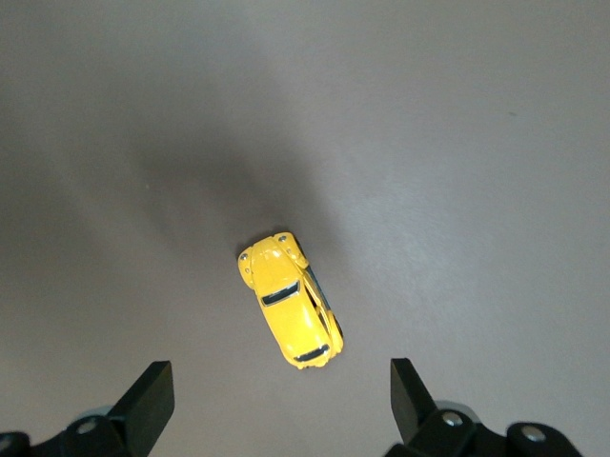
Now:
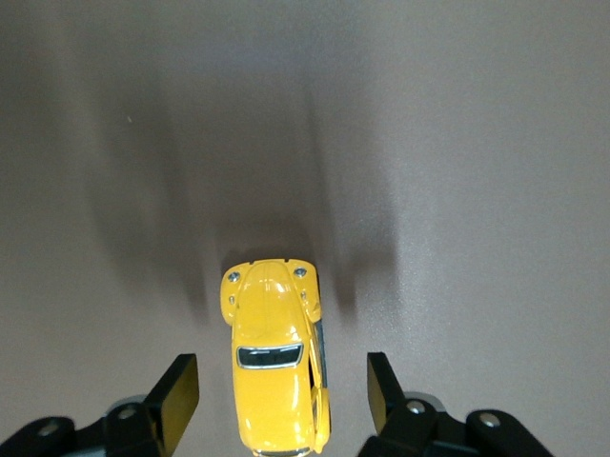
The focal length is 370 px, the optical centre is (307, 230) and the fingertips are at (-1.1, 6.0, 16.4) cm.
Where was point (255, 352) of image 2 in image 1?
[272, 295]
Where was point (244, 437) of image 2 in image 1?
[284, 349]
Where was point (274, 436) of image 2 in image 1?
[301, 341]
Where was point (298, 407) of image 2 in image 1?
[309, 317]
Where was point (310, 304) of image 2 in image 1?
[296, 256]
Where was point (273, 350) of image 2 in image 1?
[282, 290]
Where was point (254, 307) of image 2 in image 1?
[263, 270]
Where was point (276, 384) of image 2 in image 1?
[290, 308]
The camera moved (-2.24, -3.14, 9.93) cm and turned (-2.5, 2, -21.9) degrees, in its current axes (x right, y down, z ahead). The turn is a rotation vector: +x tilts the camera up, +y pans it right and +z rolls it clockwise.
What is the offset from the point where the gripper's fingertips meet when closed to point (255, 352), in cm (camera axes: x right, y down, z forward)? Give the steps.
In image 1: (272, 295)
Lens distortion: small
Without the rotation = (272, 295) rotated by (2.5, -2, 21.9) degrees = (241, 259)
Disparity in y = 259 - 352 = -93 px
Pixels from centre = 259 - 230 = 29 px
Depth = (focal length * move down - pixels from centre * move ahead) / disparity = (370 * (-3.14) - 29 * 9.93) / (-93) = (-1161.8 - 287.97) / (-93) = -1449.77 / (-93) = 15.6 cm
Right of the camera = (x - centre x) * depth / focal length = (255 - 307) * 15.6 / 370 = -2.2 cm
Down from the camera = (y - centre y) * depth / focal length = (352 - 230) * 15.6 / 370 = 5.1 cm
Offset = (right, down, depth) - fingertips = (-2.2, 5.1, 15.6) - (-1.1, 6.0, 16.4) = (-1.1, -0.9, -0.8) cm
Would the fingertips close on that exact spot? yes
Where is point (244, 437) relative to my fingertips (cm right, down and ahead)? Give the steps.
In image 1: (284, 349)
Lens distortion: small
Without the rotation = (284, 349) rotated by (2.5, -2, 21.9) degrees = (232, 313)
Disparity in y = 313 - 437 = -124 px
Pixels from centre = 313 - 230 = 83 px
Depth = (focal length * move down - pixels from centre * move ahead) / disparity = (370 * (-3.14) - 83 * 9.93) / (-124) = (-1161.8 - 824.19) / (-124) = -1985.99 / (-124) = 16.0 cm
Right of the camera ~ -2.7 cm
Down from the camera ~ 9.1 cm
Offset = (right, down, depth) - fingertips = (-2.7, 9.1, 16.0) - (-1.1, 6.0, 16.4) = (-1.6, 3.1, -0.4) cm
Would the fingertips close on that exact spot? no
